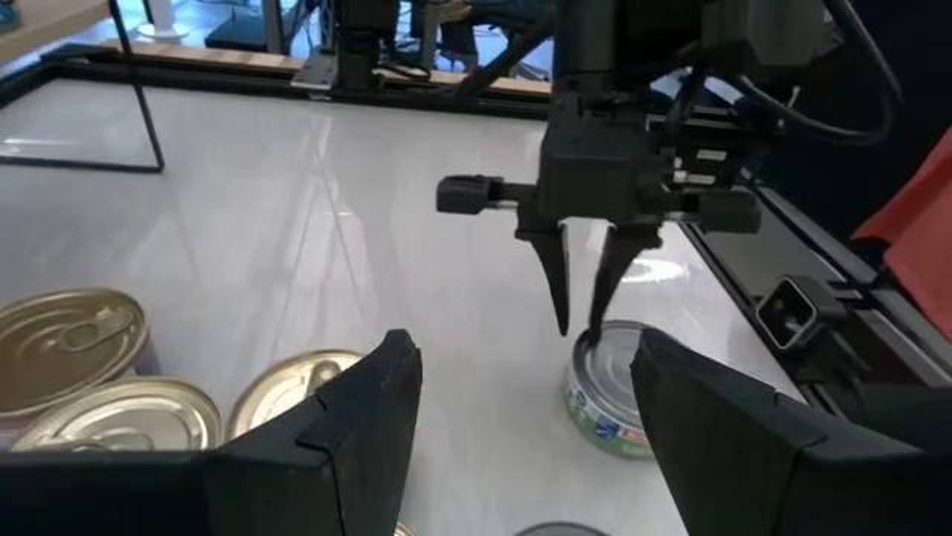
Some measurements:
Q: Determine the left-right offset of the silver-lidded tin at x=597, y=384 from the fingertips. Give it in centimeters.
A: 5.8 centimeters right
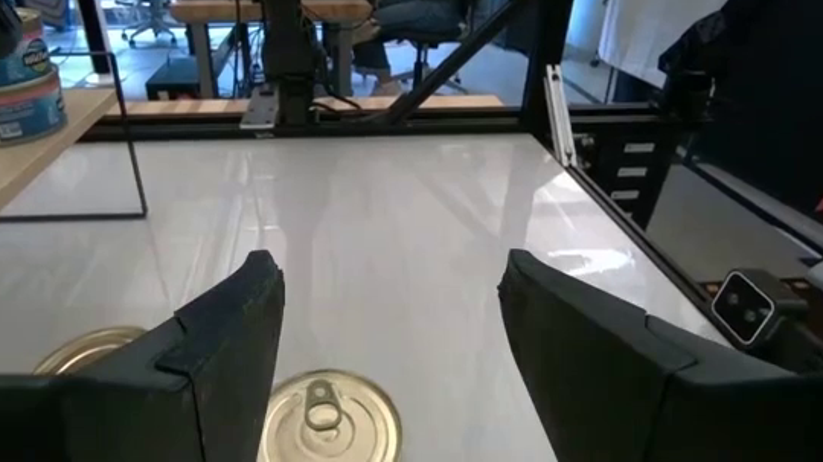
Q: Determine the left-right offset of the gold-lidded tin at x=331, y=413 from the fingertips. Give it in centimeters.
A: 1.8 centimeters left
